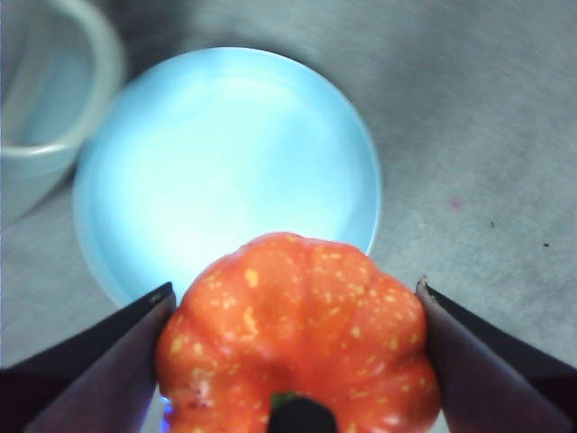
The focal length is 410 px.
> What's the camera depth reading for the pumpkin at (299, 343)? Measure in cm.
9.8 cm
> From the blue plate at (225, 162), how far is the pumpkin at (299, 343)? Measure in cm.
21.1 cm
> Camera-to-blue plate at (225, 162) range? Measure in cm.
29.1 cm
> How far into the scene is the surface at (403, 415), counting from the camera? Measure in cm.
9.8 cm
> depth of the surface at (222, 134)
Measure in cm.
28.9 cm
